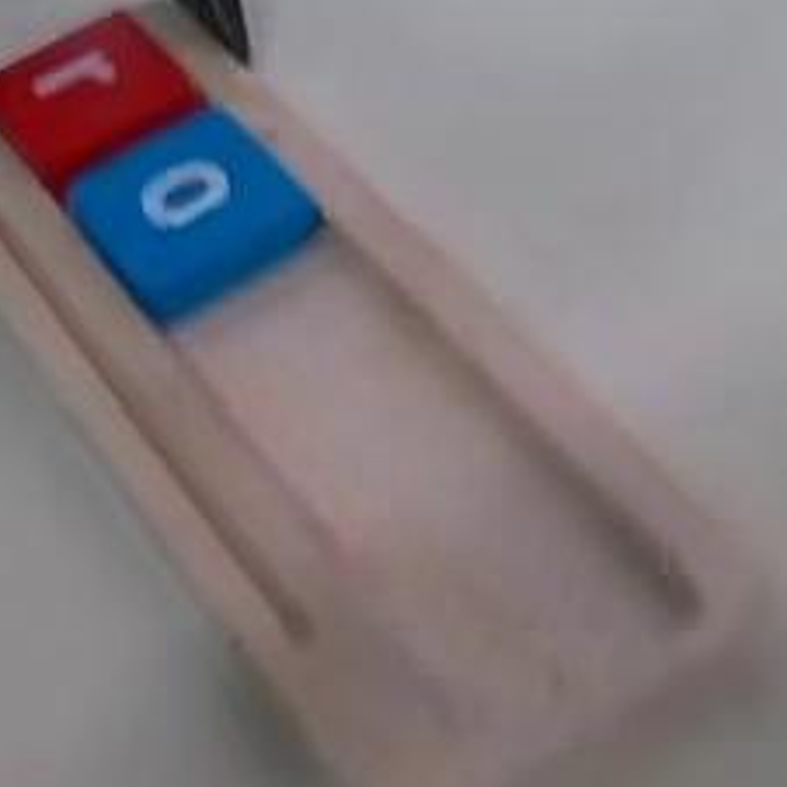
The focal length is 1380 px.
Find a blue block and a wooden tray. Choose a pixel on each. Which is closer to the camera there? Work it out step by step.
Blue block: at (196, 207), depth ≈ 21.7 cm
Wooden tray: at (468, 583), depth ≈ 17.5 cm
Compare the depths: 17.5 < 21.7
Answer: wooden tray
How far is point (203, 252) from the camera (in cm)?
21.1
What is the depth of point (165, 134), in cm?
22.7
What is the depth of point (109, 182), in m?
0.22
